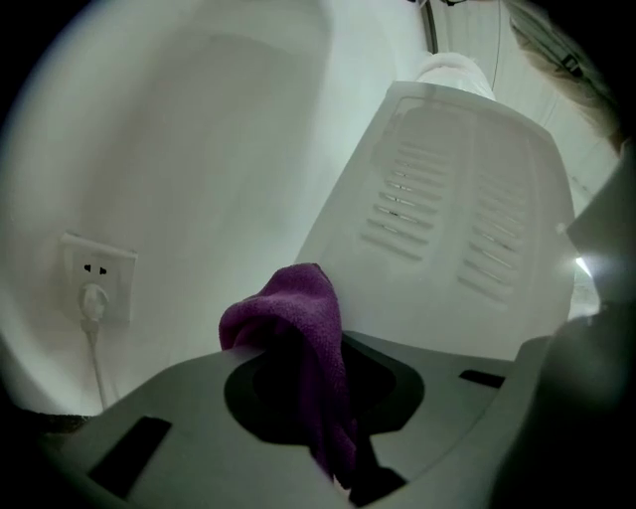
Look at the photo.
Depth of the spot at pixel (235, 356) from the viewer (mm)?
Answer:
62 millimetres
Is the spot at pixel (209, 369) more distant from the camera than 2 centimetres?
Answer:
Yep
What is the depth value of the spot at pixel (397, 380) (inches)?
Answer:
2.1 inches
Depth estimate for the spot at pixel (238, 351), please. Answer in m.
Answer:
0.066 metres
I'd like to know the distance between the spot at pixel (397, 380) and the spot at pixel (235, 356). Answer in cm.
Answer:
8.0 centimetres
